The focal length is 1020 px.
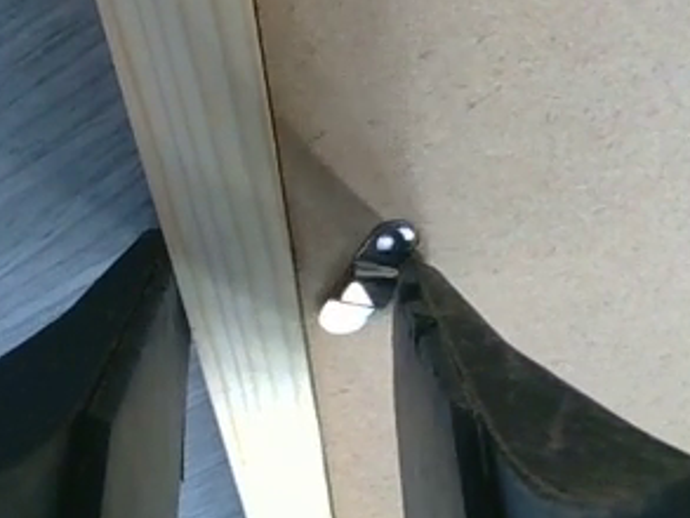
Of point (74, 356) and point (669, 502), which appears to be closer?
point (669, 502)

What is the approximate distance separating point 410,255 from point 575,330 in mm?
39

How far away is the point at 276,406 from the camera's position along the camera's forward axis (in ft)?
0.528

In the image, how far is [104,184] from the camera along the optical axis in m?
0.141

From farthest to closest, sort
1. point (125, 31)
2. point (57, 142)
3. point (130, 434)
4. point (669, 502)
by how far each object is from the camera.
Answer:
point (57, 142), point (125, 31), point (130, 434), point (669, 502)

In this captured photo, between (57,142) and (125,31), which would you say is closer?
(125,31)

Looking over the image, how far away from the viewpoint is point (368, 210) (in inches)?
5.65

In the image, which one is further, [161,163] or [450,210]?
[450,210]

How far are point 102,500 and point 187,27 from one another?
0.054 meters

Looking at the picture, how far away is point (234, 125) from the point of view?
4.60 inches

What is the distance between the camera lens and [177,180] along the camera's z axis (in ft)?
0.401

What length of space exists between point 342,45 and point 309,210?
1.13 inches

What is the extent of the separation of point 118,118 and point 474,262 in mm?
58

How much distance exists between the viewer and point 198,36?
0.107 meters

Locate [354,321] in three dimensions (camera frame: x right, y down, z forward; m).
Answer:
(0.001, 0.009, 0.160)

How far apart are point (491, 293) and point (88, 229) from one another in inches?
2.47

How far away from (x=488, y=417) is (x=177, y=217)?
0.183ft

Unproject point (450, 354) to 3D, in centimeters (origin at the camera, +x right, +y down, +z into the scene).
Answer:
(1.0, 0.9, 10.3)

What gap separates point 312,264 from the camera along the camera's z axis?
0.150 metres

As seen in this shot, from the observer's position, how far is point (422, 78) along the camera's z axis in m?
0.126

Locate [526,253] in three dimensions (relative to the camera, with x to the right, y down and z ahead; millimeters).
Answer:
(27, -1, 156)

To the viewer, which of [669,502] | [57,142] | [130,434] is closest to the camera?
[669,502]

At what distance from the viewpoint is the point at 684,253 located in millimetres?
161
